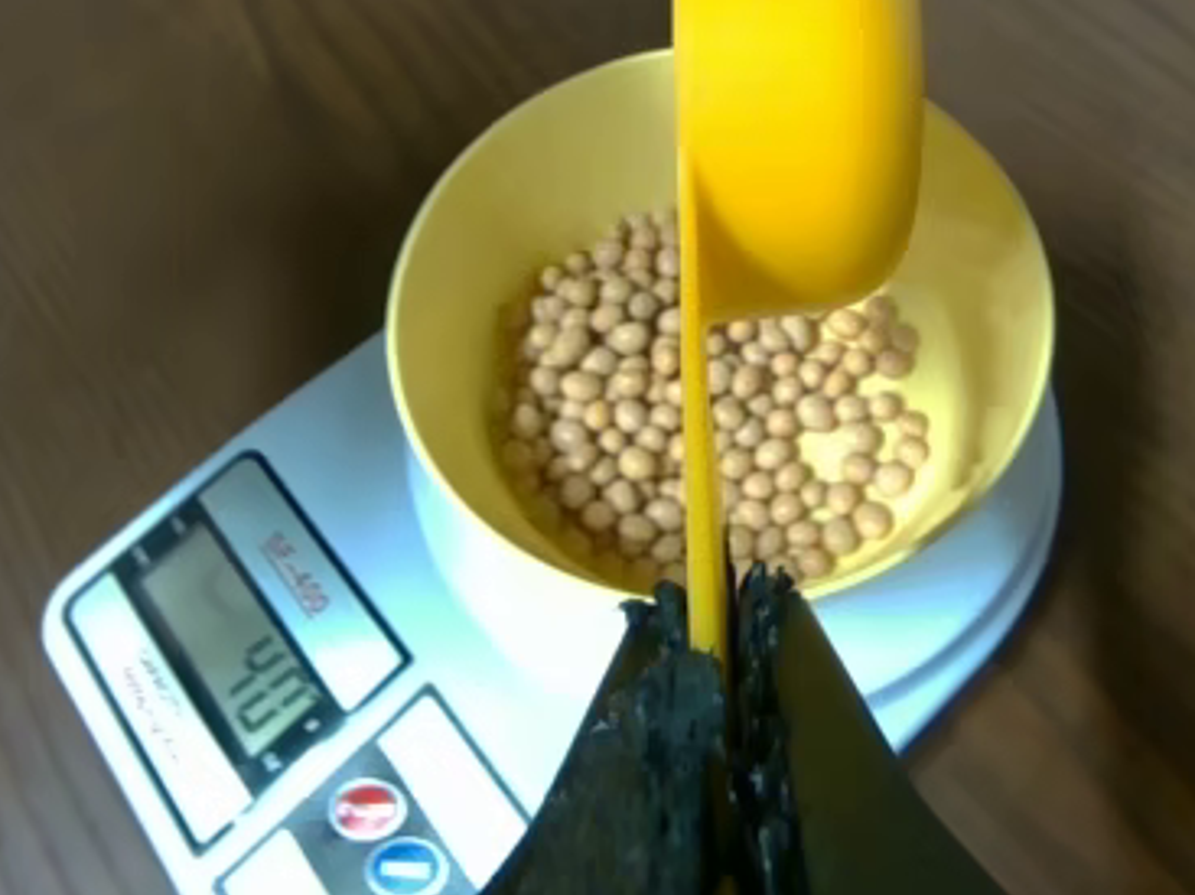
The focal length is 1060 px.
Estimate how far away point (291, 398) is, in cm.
25.5
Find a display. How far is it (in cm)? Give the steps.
Location: (232, 642)
Opposite edges: (192, 665), (264, 616)
Size in the image = √((264 - 192)² + (665 - 616)²) = 87 px
Real size ≈ 1.9 cm
Distance = focal length · real size / size in the image = 1060 · 1.9 / 87 = 23.1 cm
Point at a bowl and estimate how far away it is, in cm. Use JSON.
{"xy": [564, 167], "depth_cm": 22.9}
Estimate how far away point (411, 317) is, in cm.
19.7
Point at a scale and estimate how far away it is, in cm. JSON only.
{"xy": [327, 727], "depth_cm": 21.7}
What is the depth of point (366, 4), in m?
0.359
